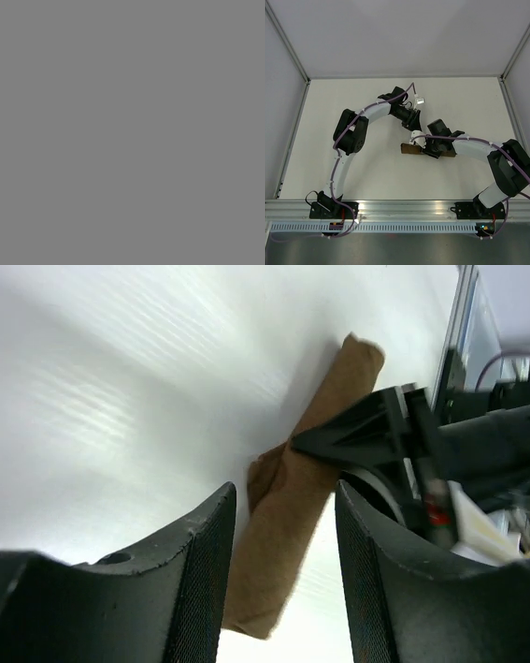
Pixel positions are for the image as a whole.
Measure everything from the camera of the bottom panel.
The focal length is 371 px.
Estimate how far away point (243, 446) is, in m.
0.26
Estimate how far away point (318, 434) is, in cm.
26.8
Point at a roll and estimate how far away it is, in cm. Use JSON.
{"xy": [342, 392], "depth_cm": 30.7}
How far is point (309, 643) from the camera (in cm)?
32.8
